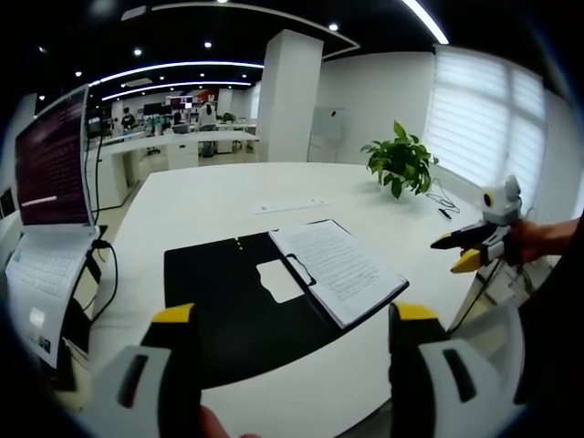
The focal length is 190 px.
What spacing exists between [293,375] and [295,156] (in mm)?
3179

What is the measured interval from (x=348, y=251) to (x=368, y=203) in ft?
1.333

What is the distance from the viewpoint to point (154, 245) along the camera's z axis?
15.29 inches

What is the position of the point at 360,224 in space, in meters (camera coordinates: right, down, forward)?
(0.221, 0.016, 0.613)

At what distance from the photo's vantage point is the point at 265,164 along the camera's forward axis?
1122 mm

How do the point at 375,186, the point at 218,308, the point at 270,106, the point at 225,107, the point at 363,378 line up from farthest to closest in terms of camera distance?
the point at 225,107, the point at 270,106, the point at 375,186, the point at 218,308, the point at 363,378

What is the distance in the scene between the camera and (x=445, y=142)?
1.697 meters

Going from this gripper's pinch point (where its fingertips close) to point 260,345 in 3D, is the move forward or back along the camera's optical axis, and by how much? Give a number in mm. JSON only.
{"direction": "forward", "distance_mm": 127}

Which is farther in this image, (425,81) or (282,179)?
(425,81)

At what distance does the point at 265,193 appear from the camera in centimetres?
73.3

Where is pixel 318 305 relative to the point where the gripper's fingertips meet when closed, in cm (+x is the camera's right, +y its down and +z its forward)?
(4.1, 9.8, 20.8)

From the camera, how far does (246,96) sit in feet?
21.568

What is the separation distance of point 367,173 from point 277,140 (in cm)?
190.3

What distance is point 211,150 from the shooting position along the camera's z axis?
4.165 m

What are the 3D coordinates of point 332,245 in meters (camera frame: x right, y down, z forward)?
(0.097, 0.065, 0.477)

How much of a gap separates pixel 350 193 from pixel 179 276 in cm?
75.9

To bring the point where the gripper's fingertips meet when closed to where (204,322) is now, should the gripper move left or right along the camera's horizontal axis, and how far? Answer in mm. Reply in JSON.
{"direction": "left", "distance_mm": 149}

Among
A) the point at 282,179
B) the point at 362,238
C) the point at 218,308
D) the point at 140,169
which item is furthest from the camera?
the point at 140,169

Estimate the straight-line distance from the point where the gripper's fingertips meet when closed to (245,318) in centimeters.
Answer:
21.4

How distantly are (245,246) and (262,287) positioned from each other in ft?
0.431

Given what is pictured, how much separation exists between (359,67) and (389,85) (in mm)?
773

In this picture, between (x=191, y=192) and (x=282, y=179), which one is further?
(x=282, y=179)

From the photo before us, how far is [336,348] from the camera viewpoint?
249 millimetres

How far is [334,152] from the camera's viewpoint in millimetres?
3446

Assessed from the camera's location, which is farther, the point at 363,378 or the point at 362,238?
the point at 362,238

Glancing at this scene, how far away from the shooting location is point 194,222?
1.645 ft

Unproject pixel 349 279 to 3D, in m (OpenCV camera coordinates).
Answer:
(0.116, 0.126, 0.375)
